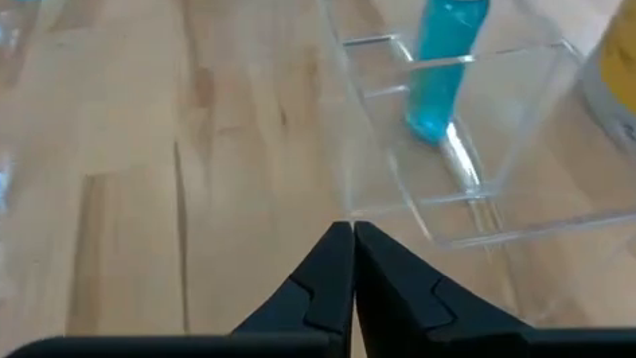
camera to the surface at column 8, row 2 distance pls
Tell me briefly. Around 0.305 meters.
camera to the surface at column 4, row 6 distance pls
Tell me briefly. Around 0.302 meters.
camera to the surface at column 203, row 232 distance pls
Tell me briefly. Around 0.189 meters.
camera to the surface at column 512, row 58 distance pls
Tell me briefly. Around 0.250 meters.
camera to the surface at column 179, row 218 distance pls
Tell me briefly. Around 0.193 meters.
